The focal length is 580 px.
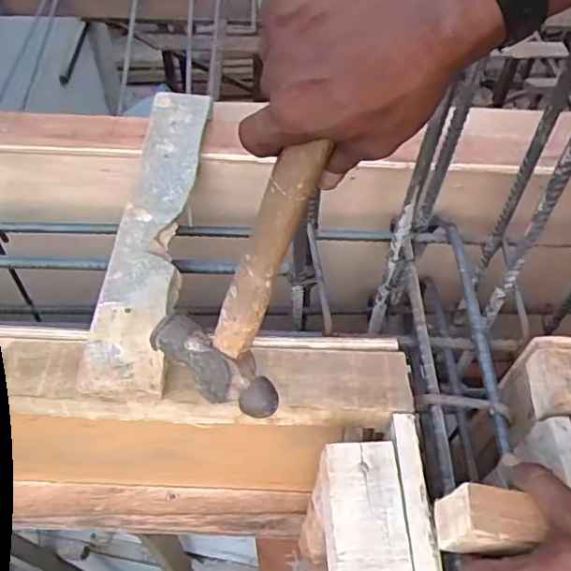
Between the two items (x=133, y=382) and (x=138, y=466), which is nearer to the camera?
(x=133, y=382)

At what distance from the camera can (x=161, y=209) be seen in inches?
21.60

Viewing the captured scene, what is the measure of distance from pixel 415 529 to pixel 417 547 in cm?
1.2

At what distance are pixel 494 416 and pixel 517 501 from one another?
0.387 ft

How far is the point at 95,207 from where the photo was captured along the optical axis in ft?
2.189

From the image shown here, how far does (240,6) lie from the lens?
5.268ft

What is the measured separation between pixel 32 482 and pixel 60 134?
0.466 meters

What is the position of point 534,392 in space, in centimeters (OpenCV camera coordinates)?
(21.1, 9.1, 48.8)

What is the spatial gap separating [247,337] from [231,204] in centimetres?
29.7

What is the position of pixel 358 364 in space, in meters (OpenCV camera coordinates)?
(0.062, 0.068, 0.495)

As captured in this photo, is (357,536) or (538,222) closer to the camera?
(357,536)

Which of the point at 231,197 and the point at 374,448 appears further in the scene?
the point at 231,197

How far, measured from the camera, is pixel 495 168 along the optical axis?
2.013 ft

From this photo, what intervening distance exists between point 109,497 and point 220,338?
0.491 m

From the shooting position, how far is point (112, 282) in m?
0.508

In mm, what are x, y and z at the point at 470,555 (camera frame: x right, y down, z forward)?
(127, 186, 398)

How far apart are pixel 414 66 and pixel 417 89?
11mm

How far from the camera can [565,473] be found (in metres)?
0.439

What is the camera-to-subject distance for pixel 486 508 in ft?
1.224

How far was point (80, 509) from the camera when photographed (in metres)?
0.765

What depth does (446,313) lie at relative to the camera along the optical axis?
2.386 feet

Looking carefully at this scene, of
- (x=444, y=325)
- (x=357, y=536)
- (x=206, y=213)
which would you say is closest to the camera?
(x=357, y=536)

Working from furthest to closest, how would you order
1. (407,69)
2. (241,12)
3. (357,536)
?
(241,12) > (357,536) > (407,69)
